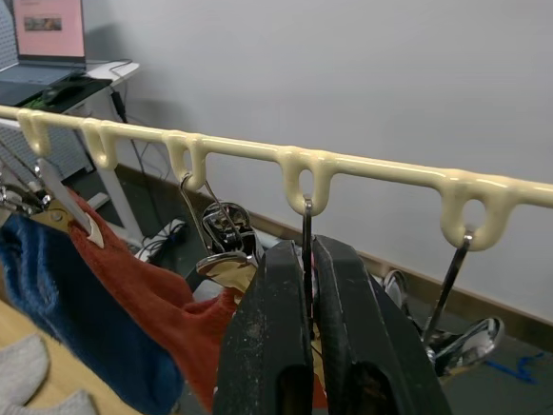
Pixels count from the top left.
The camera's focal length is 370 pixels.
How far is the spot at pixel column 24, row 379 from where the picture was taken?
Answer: 32.4 cm, roughly.
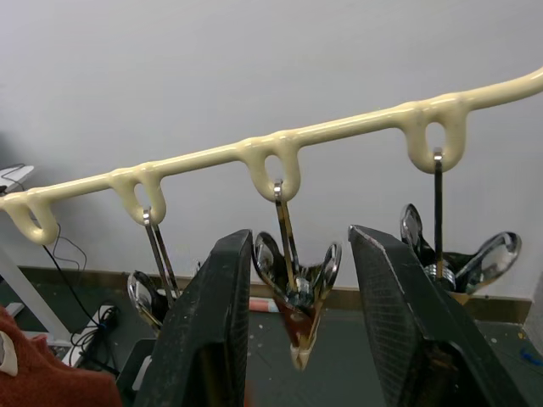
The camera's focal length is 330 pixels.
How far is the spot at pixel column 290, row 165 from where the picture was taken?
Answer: 11.8 cm, roughly.
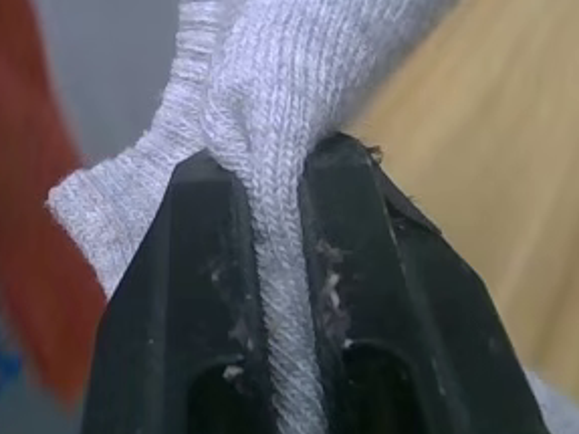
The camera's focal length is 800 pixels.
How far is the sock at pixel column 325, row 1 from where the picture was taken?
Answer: 9.6 cm, roughly.
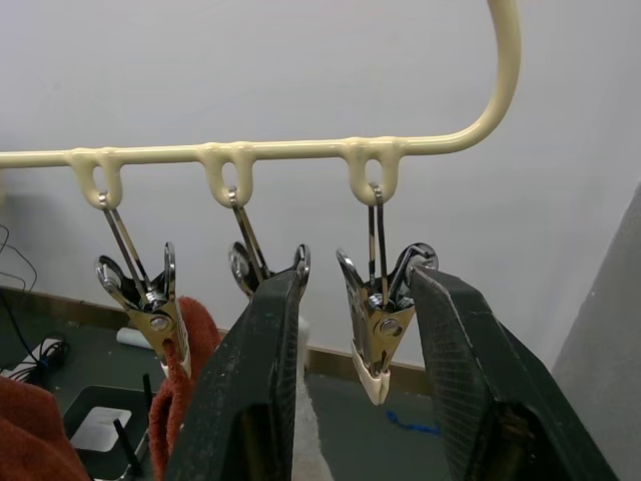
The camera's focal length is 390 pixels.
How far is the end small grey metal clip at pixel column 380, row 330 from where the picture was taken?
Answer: 14.2 cm, roughly.
